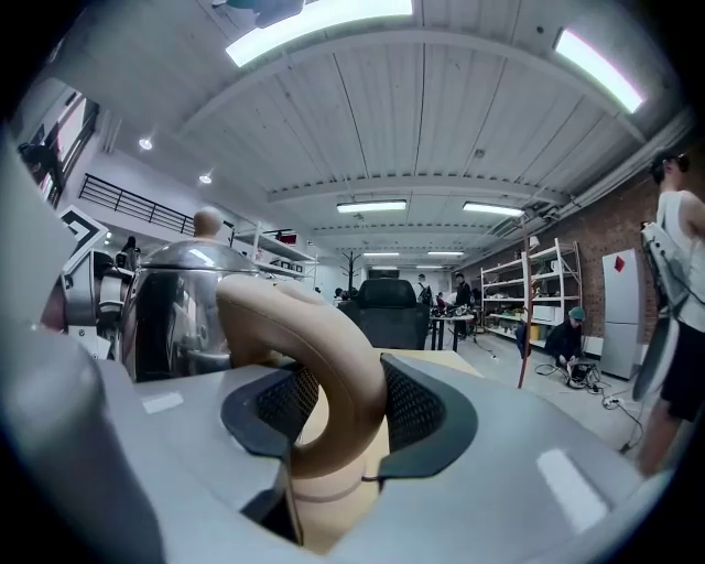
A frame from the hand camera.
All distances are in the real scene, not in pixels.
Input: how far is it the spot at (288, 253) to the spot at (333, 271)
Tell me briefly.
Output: Estimated: 1.98 metres.
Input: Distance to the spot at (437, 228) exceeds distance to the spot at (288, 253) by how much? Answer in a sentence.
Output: My estimate is 0.61 metres.
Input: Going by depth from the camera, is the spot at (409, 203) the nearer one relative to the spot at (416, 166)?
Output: No.
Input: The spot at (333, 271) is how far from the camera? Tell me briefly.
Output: Close to 4.71 metres.
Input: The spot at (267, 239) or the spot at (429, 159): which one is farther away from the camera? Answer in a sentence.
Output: My answer is the spot at (267, 239).
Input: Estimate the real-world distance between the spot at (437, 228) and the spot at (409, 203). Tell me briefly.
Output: Just about 1.22 metres.
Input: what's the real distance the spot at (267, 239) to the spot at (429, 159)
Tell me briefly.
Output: Around 2.30 metres, point to point.
